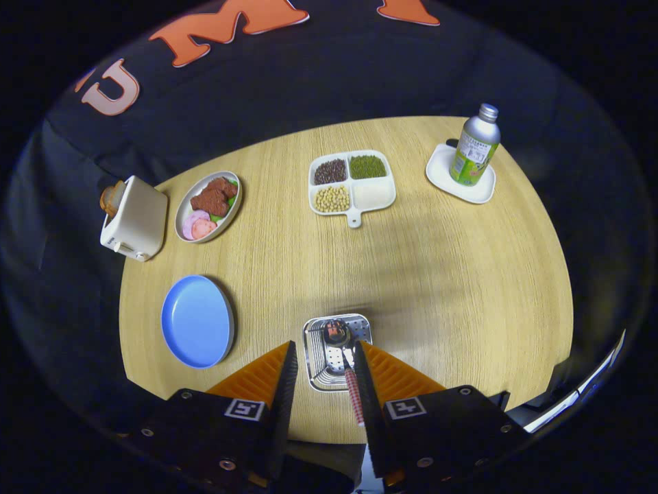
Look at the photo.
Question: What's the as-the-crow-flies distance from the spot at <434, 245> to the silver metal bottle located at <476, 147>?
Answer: Close to 18.2 centimeters.

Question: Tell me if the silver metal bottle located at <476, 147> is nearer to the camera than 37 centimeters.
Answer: Yes

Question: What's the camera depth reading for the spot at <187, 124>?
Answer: 49.3 centimeters, roughly.

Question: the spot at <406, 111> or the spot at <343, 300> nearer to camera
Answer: I'd say the spot at <343, 300>.

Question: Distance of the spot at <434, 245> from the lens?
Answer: Close to 30.8 centimeters.

